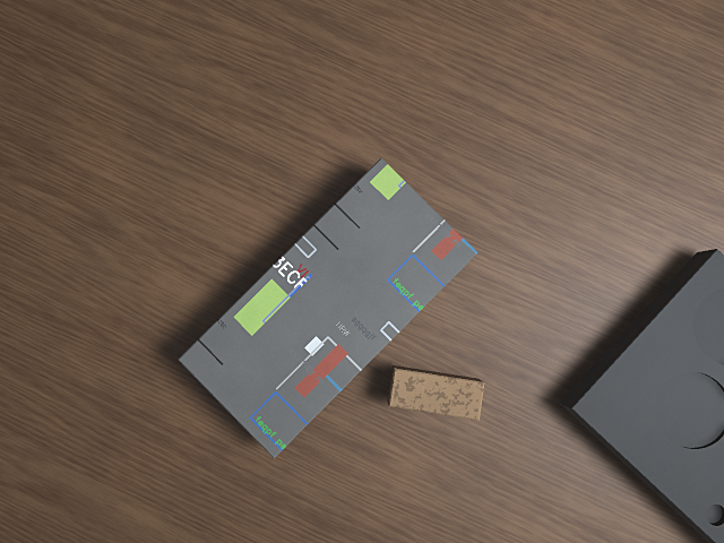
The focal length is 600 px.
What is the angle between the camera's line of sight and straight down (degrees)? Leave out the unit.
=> 4
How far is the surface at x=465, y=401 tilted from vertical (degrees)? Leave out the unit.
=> 90
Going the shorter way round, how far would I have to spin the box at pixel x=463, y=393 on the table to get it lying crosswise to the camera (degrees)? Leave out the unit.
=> 9
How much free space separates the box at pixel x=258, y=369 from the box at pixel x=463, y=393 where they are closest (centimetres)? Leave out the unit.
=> 1.3
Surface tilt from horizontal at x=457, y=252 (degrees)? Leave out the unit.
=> 0
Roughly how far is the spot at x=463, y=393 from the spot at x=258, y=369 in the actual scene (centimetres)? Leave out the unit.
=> 11.6
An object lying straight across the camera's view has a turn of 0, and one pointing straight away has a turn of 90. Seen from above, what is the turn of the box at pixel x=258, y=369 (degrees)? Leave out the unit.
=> 45
